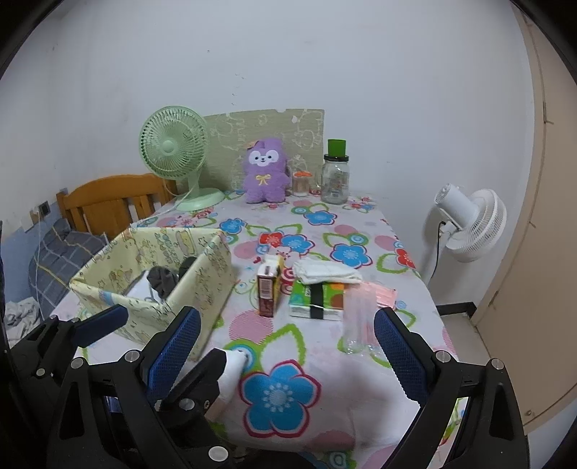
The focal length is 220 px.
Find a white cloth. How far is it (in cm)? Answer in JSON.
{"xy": [311, 271], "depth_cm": 29.1}
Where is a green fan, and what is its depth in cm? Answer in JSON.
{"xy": [173, 139], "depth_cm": 47.3}
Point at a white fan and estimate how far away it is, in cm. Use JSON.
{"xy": [475, 219], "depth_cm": 52.5}
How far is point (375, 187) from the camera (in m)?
0.722
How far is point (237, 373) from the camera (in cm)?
20.1
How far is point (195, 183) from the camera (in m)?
0.635
